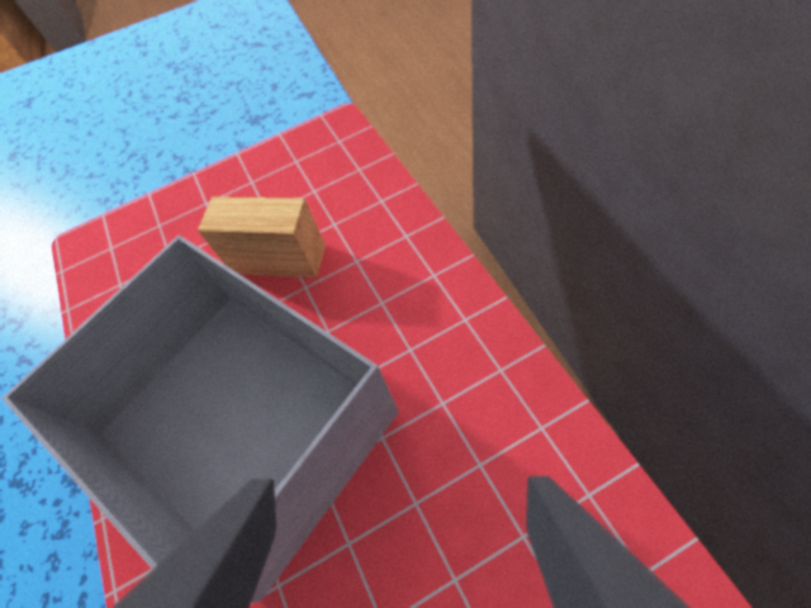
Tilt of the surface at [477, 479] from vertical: 90°
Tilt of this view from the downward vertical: 31°
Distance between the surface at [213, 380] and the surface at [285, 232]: 12 cm
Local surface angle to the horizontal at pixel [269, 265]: 90°
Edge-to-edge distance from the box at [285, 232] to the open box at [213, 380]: 2 cm
